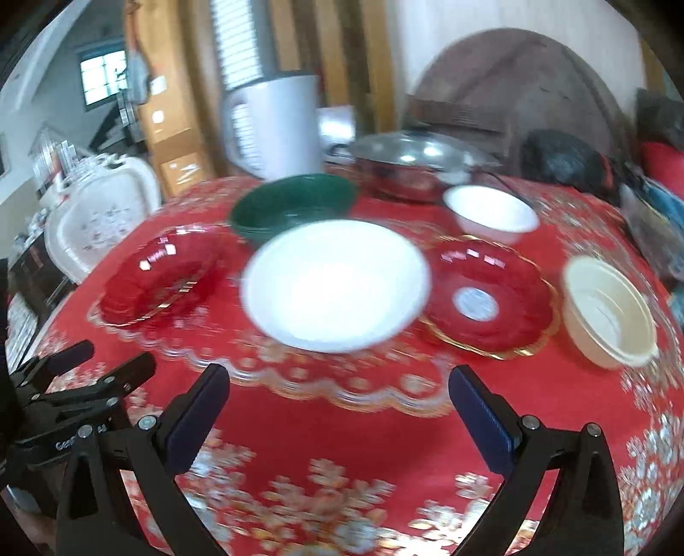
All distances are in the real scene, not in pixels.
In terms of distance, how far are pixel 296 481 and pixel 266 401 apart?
0.072 meters

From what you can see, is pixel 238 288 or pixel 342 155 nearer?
pixel 238 288

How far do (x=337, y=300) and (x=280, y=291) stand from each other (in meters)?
0.058

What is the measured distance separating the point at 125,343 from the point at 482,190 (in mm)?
548

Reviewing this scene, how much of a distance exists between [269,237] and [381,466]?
0.789ft

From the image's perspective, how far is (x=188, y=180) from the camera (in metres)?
1.038

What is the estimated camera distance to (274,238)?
0.898ft

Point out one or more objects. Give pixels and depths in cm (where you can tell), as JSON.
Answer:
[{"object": "green bowl", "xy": [291, 205], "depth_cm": 40.2}, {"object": "cream bowl", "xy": [607, 312]}, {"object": "small white bowl", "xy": [492, 214], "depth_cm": 33.5}, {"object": "sticker", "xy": [487, 295], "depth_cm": 24.6}, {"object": "lidded steel pan", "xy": [419, 167], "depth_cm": 32.8}]

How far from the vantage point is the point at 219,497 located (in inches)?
5.36

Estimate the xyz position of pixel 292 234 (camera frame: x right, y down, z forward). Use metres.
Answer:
(-0.046, -0.056, 0.255)

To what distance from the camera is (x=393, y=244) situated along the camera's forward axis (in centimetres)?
23.9

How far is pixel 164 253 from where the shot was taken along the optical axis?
0.337m

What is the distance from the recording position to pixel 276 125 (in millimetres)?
386

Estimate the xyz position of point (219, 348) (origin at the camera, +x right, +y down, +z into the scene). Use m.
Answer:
(-0.120, 0.057, 0.240)

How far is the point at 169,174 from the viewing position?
1024 millimetres

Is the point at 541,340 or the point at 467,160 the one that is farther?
the point at 467,160

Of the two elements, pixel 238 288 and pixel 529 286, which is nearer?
pixel 529 286

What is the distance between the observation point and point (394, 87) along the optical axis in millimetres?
758
